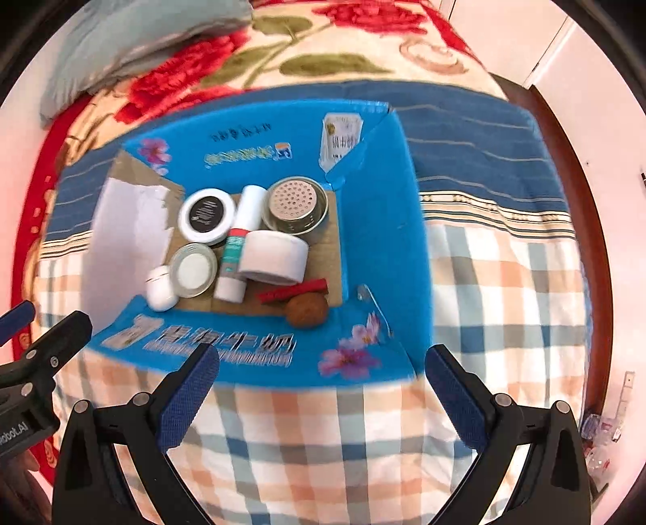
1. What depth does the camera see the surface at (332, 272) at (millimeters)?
273
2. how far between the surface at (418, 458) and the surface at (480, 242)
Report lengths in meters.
0.272
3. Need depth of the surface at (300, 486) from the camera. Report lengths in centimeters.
22.8
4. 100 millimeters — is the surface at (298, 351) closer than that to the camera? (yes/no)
No
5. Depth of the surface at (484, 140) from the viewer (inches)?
10.3
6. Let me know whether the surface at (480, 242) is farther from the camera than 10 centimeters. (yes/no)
Yes
